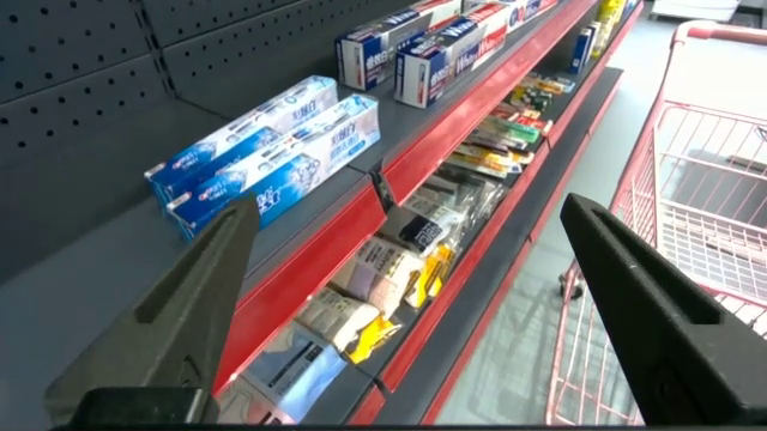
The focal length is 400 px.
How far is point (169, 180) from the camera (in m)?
0.30
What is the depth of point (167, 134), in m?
0.43
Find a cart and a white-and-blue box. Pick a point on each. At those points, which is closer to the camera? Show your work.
Cart: at (690, 192), depth: about 182.9 cm
White-and-blue box: at (281, 172), depth: about 29.8 cm
Comparison: 29.8 < 182.9
Closer to the camera: white-and-blue box
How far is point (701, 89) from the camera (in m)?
2.54
